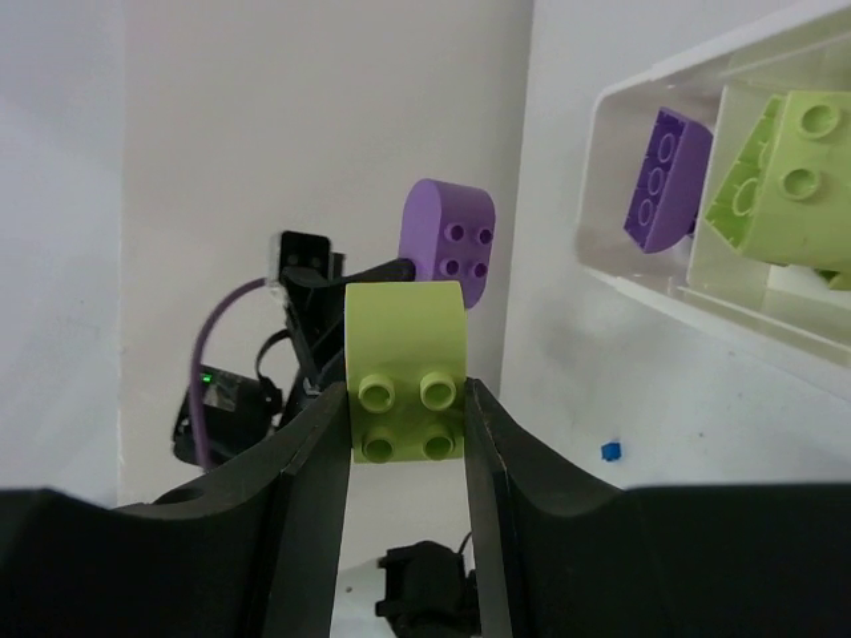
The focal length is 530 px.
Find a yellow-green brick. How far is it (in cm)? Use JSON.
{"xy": [406, 328], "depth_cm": 14.1}
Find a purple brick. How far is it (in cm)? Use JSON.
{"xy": [447, 218], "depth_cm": 23.6}
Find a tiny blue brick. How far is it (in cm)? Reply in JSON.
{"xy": [609, 451], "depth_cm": 36.6}
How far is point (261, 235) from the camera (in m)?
0.755
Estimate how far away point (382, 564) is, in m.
0.519
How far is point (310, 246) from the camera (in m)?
0.390
